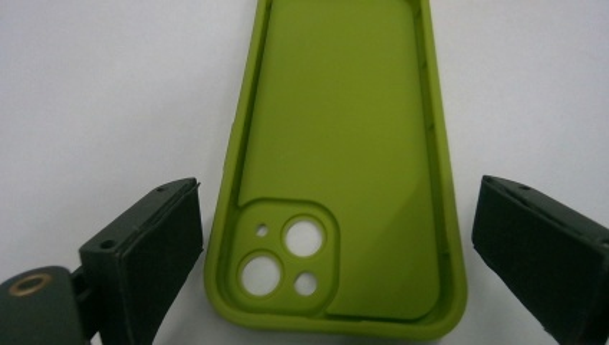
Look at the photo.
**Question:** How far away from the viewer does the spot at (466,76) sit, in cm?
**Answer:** ~13.6cm.

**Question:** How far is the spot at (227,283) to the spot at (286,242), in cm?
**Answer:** ~2.3cm.

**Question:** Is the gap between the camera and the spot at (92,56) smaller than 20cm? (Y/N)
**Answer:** Y.

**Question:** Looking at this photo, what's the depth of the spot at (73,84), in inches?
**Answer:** ~5.2in.

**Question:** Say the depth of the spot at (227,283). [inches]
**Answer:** ~3.9in.

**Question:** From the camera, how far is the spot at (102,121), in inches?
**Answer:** ~4.9in.

